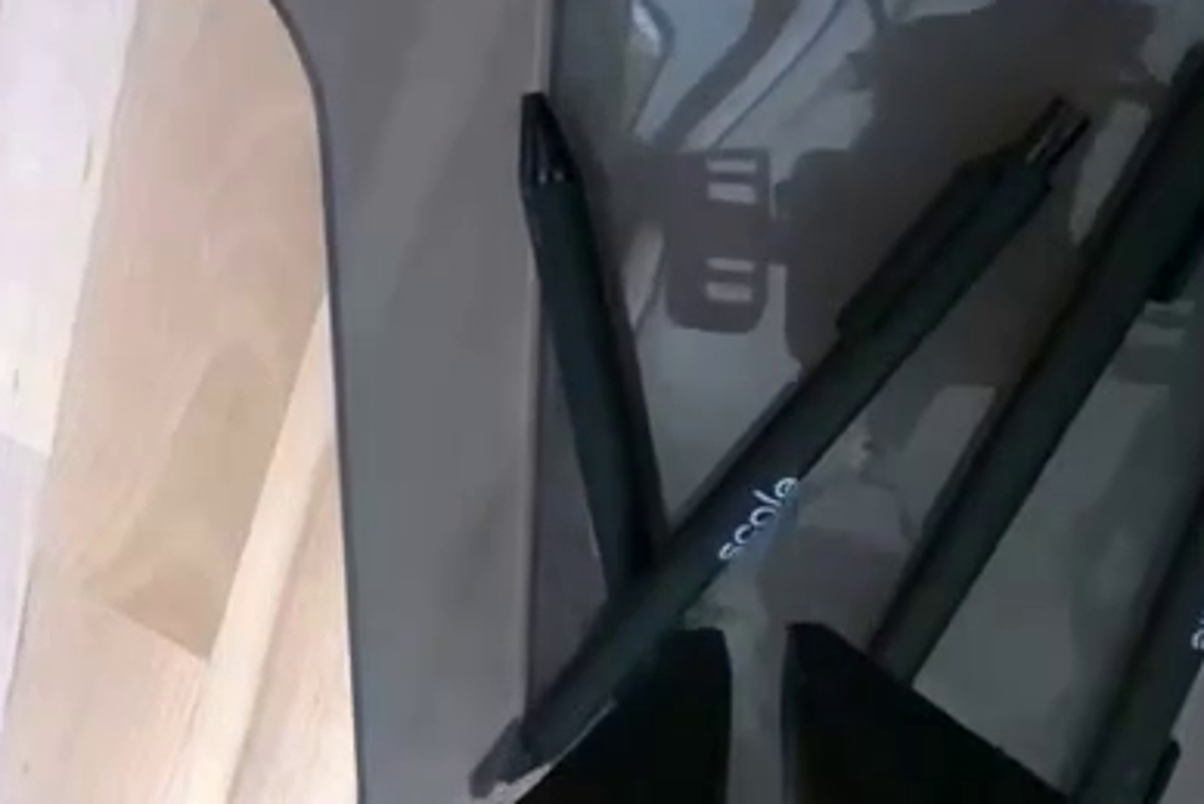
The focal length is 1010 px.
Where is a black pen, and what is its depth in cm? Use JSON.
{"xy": [954, 240], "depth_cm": 15.5}
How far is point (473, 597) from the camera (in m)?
0.204
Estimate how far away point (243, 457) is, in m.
0.205
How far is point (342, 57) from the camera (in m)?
0.167
